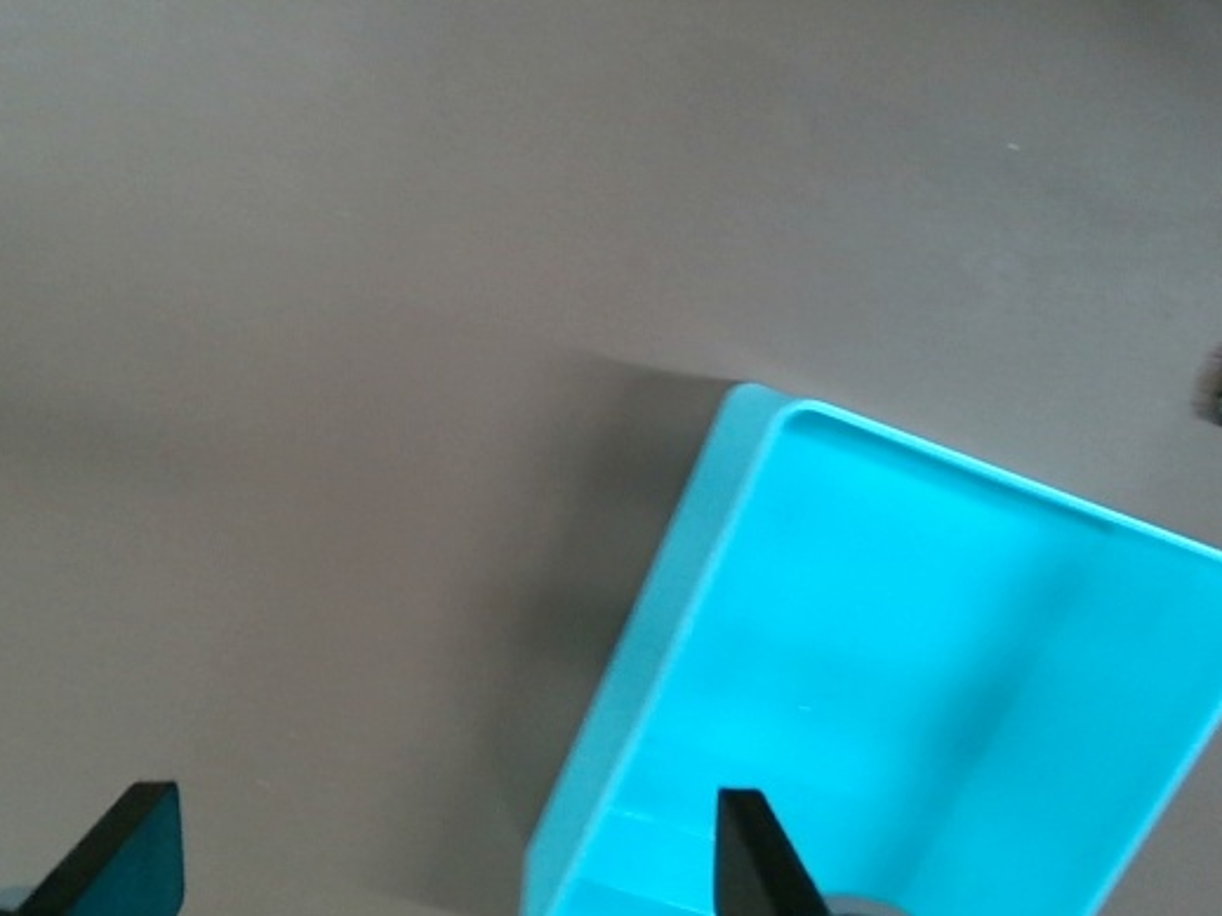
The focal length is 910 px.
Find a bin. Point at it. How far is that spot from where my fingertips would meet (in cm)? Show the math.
Where the fingertips would meet: at (456, 809), depth ≈ 16.4 cm
Bin: at (641, 641), depth ≈ 43.8 cm
Forward = object depth − fingertip depth = 43.8 − 16.4 = 27.4 cm
Right of the fingertips ≈ 7.1 cm
Down from the fingertips ≈ 1.9 cm
Straight-line distance = √(forward² + right² + down²) = √(27.4² + 7.1² + 1.9²) = 28.4 cm
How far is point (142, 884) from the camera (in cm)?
13.5
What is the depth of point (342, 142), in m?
0.415
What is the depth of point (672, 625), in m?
0.393
